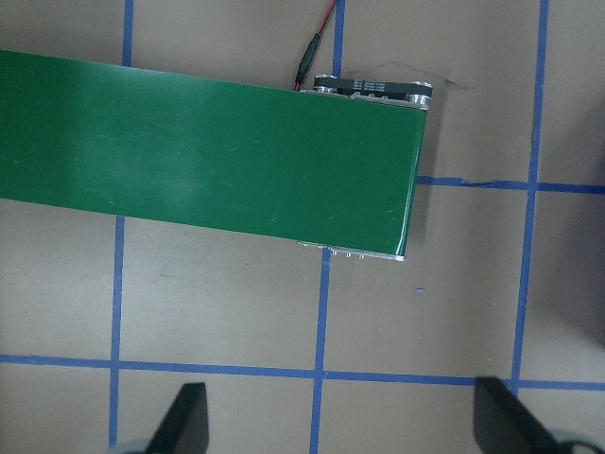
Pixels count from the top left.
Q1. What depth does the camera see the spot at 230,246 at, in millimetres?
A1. 516 millimetres

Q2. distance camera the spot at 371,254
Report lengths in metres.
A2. 0.453 metres

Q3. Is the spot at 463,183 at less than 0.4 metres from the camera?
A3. no

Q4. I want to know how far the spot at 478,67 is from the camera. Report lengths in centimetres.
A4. 50.8 centimetres

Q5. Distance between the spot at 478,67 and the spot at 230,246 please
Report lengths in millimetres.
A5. 358 millimetres

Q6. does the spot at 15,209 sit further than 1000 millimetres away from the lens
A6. no

